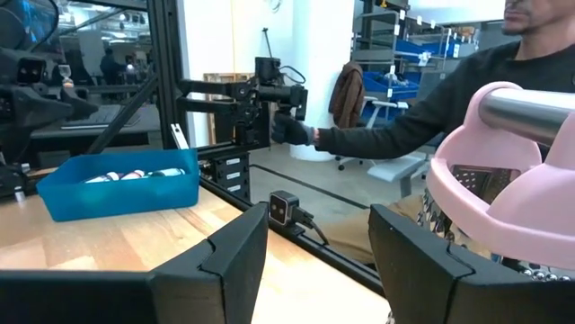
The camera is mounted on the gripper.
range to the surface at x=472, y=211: 14.1 cm
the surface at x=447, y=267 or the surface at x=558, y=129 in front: the surface at x=447, y=267
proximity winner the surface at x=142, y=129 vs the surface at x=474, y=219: the surface at x=474, y=219
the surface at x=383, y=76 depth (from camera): 354.8 cm
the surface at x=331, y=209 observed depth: 242.1 cm
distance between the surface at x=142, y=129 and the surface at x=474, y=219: 93.1 cm
